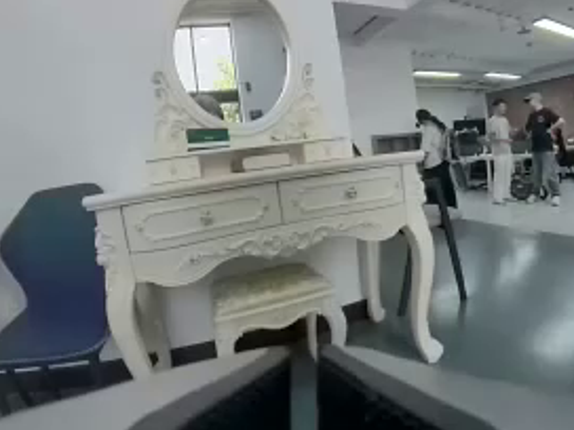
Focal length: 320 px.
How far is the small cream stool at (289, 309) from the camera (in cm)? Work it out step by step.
Real size ≈ 33.3 cm
Edges: (213, 311), (340, 309)
Size in the image = √((340 - 213)² + (311 - 309)²) = 127 px
Distance from the camera = focal length × real size / size in the image = 320 × 33.3 / 127 = 83.9 cm
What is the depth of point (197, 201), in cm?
70.2
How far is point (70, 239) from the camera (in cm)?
82.6
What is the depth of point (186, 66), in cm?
100.2
